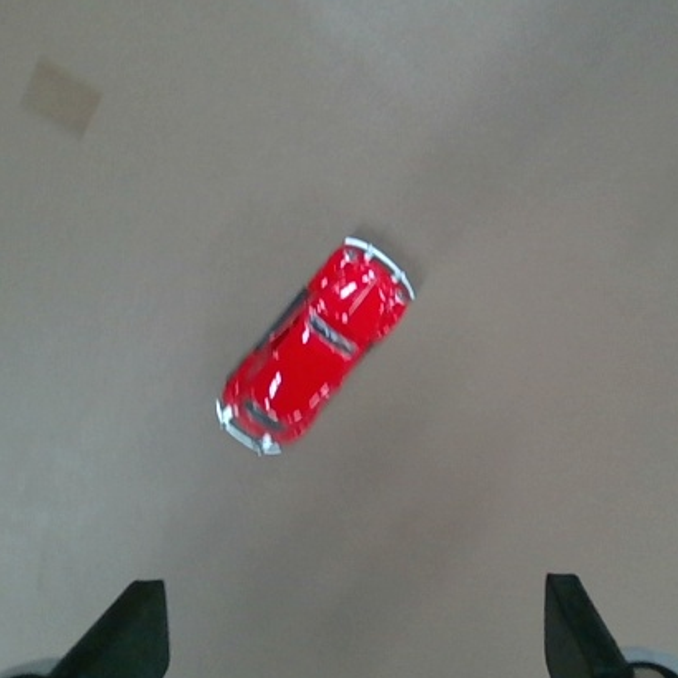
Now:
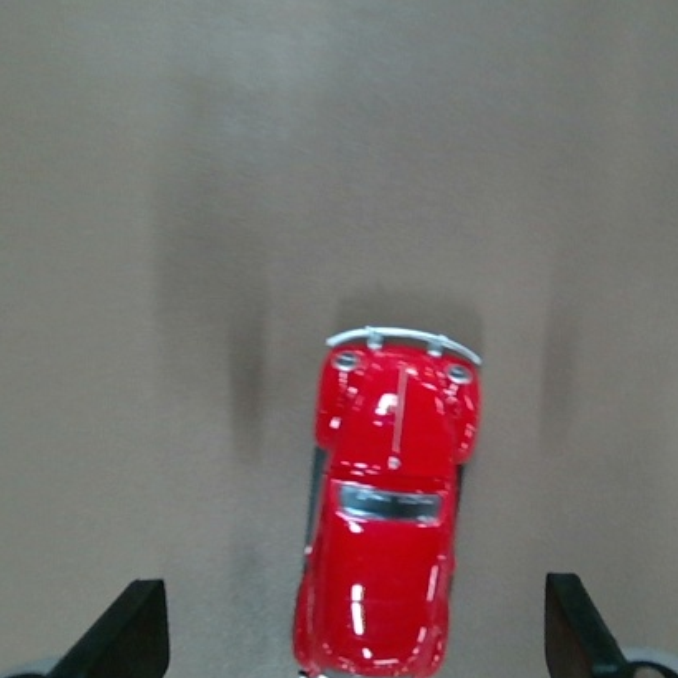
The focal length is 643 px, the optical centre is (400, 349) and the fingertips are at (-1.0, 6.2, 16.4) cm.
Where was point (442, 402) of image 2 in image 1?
[383, 307]
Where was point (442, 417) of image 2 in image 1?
[379, 314]
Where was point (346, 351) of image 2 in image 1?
[352, 250]
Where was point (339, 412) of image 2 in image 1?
[330, 278]
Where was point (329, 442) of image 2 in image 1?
[315, 290]
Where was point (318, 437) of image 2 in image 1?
[310, 284]
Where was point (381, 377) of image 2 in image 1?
[361, 274]
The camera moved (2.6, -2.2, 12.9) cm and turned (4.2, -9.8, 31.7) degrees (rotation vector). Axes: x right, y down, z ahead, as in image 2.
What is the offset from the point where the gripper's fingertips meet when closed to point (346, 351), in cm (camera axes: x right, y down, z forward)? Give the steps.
In image 1: (352, 250)
Lens distortion: small
Without the rotation = (352, 250) rotated by (-4.2, 9.8, -31.7) degrees = (425, 306)
Parallax in x = 425 - 346 = 79 px
Pixels from centre = 425 - 400 = 25 px
Depth = (focal length * move right - pixels from centre * move ahead) / parallax = (643 * 2.6 - 25 * 12.9) / 79 = (1671.8 - 322.5) / 79 = 1349.3 / 79 = 17.1 cm
Right of the camera = (x - centre x) * depth / focal length = (346 - 400) * 17.1 / 643 = -1.4 cm
Down from the camera = (y - centre y) * depth / focal length = (351 - 349) * 17.1 / 643 = 0.1 cm
Offset = (right, down, depth) - fingertips = (-1.4, 0.1, 17.1) - (-1.0, 6.2, 16.4) = (-0.4, -6.1, 0.7) cm
Between the fingers? no
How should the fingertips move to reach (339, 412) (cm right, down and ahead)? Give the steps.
In image 1: (330, 278)
Lens distortion: small
Without the rotation = (330, 278) rotated by (-4.2, 9.8, -31.7) degrees = (421, 341)
Parallax in x = 421 - 339 = 82 px
Pixels from centre = 421 - 400 = 21 px
Depth = (focal length * move right - pixels from centre * move ahead) / parallax = (643 * 2.6 - 21 * 12.9) / 82 = (1671.8 - 270.9) / 82 = 1400.9 / 82 = 17.1 cm
Right of the camera = (x - centre x) * depth / focal length = (339 - 400) * 17.1 / 643 = -1.6 cm
Down from the camera = (y - centre y) * depth / focal length = (412 - 349) * 17.1 / 643 = 1.7 cm
Offset = (right, down, depth) - fingertips = (-1.6, 1.7, 17.1) - (-1.0, 6.2, 16.4) = (-0.6, -4.5, 0.7) cm
Between the fingers? no
